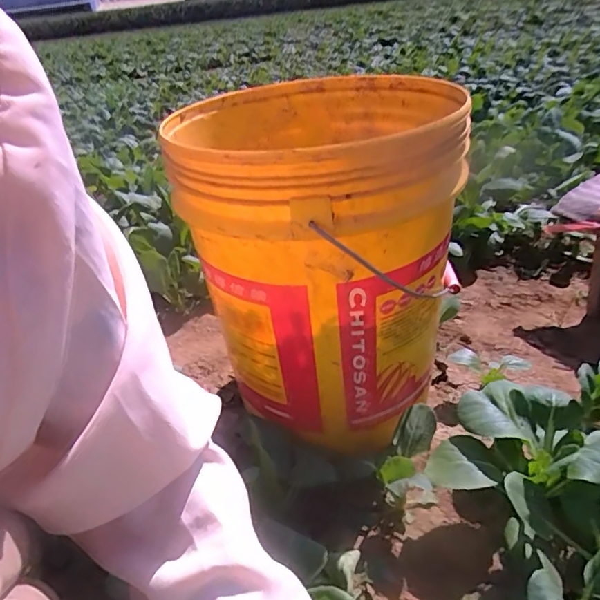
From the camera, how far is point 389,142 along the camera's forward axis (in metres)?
0.356

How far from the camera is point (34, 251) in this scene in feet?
0.558

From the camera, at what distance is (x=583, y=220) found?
693 mm

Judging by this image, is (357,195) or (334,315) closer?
(357,195)

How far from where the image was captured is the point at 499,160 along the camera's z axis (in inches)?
46.51

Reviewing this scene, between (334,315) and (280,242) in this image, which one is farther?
(334,315)

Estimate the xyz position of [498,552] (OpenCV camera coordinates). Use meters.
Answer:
(0.187, 0.238, 0.461)

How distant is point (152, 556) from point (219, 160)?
0.269 metres

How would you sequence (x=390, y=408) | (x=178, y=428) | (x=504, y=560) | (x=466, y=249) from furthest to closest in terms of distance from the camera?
(x=466, y=249), (x=390, y=408), (x=504, y=560), (x=178, y=428)

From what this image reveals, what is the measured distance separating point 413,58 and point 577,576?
2.678 meters

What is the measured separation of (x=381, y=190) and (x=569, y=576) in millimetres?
359

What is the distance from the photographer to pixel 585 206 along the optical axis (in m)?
0.727

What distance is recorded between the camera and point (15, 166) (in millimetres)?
160

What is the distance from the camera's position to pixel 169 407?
24.7cm

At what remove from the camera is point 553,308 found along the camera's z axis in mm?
796

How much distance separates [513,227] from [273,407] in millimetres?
647

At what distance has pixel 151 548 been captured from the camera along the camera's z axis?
268mm

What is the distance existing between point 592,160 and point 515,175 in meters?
0.258

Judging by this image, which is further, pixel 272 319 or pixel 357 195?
pixel 272 319

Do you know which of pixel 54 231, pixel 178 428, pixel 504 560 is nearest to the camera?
pixel 54 231

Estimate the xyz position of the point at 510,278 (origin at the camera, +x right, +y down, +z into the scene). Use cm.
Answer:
(38.7, -4.0, 90.0)

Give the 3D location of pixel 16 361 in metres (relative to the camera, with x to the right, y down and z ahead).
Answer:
(-0.101, 0.022, 0.175)

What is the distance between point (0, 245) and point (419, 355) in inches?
17.38
